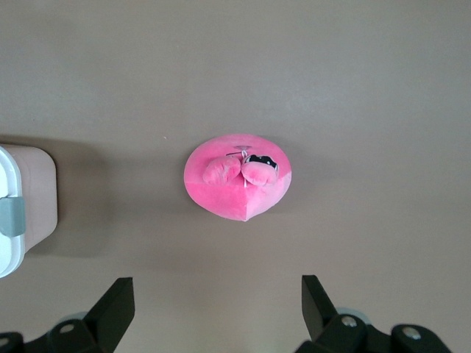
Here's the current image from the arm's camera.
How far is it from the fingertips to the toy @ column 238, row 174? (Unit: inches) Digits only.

9.7

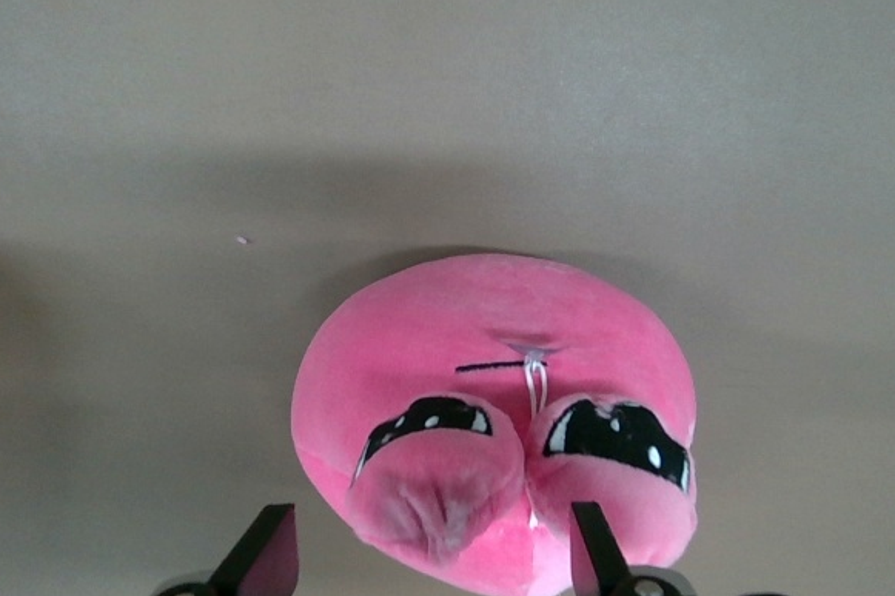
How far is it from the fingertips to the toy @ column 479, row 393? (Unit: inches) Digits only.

2.4

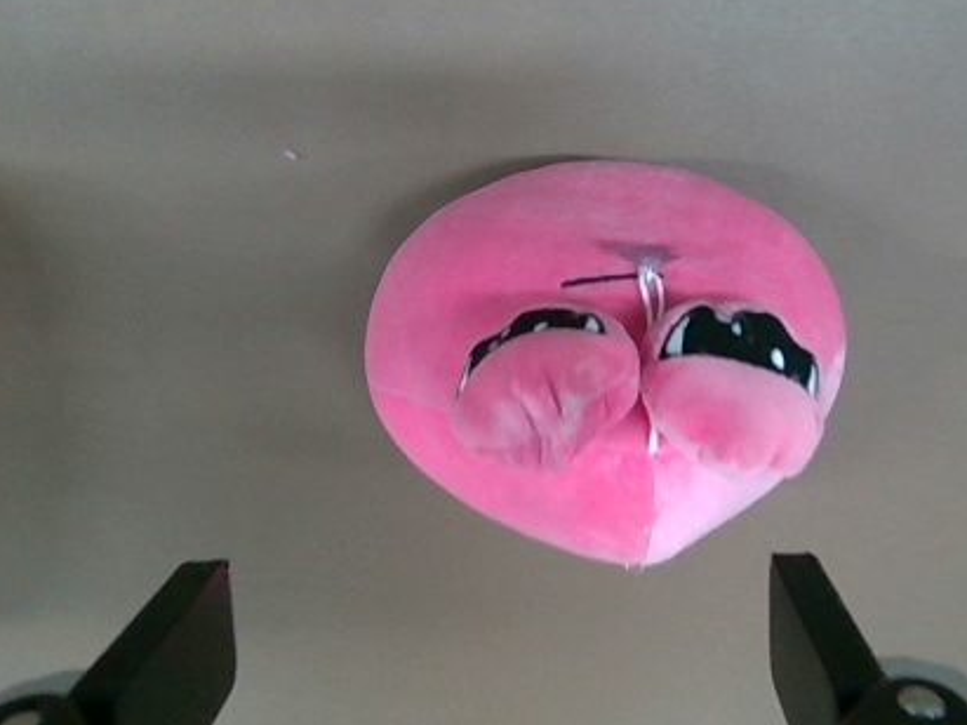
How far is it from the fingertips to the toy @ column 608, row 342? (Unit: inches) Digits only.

3.7

